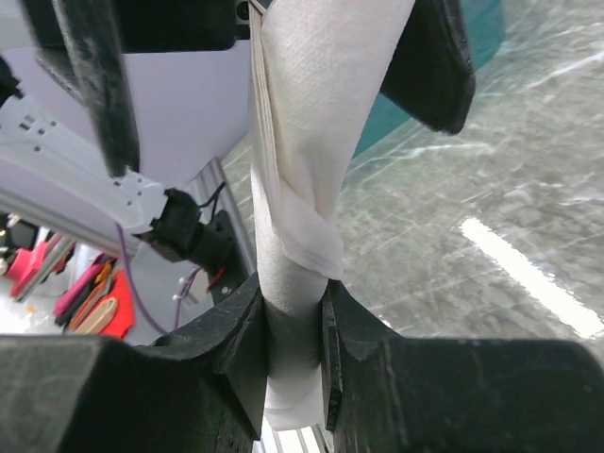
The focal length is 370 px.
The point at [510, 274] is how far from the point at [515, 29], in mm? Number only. 316
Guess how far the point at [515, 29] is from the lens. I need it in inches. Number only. 17
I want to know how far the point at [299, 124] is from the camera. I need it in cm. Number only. 9
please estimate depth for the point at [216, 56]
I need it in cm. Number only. 69
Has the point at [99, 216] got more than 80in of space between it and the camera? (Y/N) N.
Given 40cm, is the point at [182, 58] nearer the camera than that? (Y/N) N.
